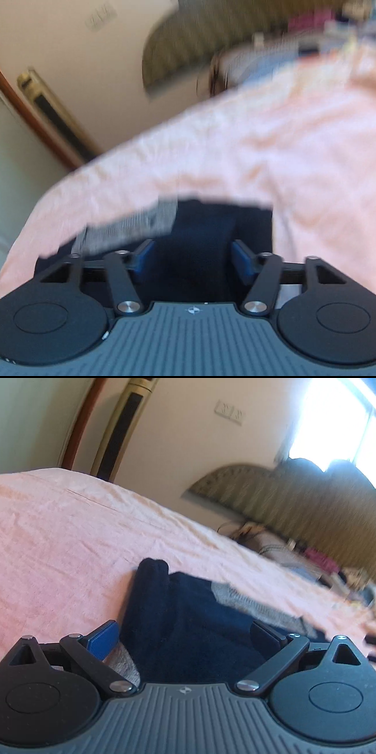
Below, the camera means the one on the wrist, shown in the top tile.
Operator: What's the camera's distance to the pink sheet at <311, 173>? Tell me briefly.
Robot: 17.9 centimetres or so.
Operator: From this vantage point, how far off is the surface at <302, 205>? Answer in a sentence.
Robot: It's about 16.3 centimetres away.
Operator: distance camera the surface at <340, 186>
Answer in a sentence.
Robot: I'd say 15.2 centimetres.
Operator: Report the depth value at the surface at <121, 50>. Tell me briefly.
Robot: Roughly 90.7 centimetres.
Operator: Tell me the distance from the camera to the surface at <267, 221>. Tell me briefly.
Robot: About 16.6 centimetres from the camera.
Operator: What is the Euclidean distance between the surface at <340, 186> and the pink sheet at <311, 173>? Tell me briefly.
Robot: Somewhere around 3.3 centimetres.
